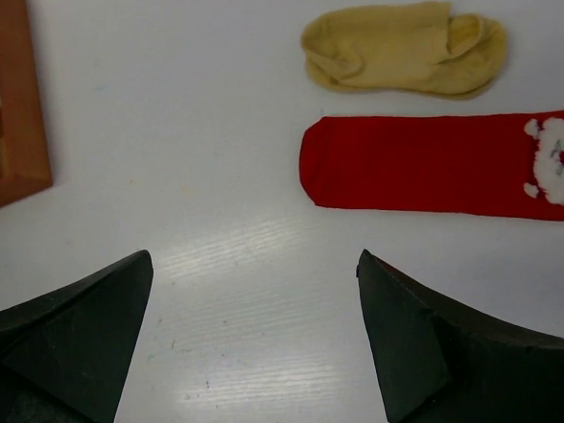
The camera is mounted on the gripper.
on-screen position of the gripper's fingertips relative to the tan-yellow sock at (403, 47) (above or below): below
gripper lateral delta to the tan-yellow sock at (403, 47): 0.117 m to the right
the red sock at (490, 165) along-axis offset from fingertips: 0.136 m
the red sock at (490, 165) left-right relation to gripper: right
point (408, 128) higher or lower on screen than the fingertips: higher
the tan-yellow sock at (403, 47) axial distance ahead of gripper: 0.227 m
